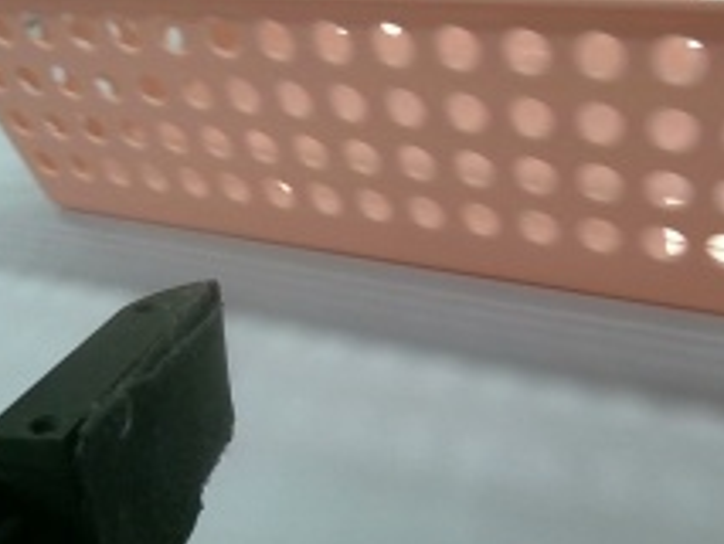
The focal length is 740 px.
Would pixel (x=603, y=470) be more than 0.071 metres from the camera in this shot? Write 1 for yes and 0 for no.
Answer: 1
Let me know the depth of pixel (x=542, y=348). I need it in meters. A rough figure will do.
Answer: 0.18 metres.
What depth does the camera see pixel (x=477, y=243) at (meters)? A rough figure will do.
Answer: 0.19 metres.
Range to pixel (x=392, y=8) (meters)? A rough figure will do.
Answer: 0.15 metres.
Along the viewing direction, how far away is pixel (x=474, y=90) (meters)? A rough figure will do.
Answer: 0.16 metres.
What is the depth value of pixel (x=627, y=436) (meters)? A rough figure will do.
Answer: 0.15 metres.
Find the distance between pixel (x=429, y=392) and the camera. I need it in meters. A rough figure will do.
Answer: 0.18 metres.
